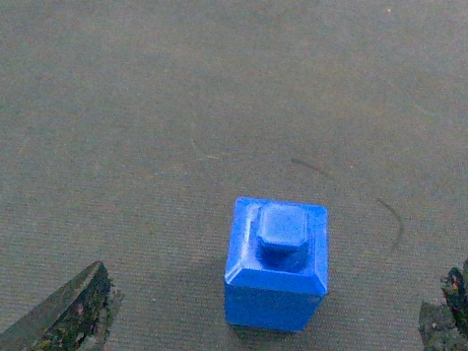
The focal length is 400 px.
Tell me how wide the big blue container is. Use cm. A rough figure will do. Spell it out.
Four centimetres.
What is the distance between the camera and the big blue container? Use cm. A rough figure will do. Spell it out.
Seventeen centimetres.
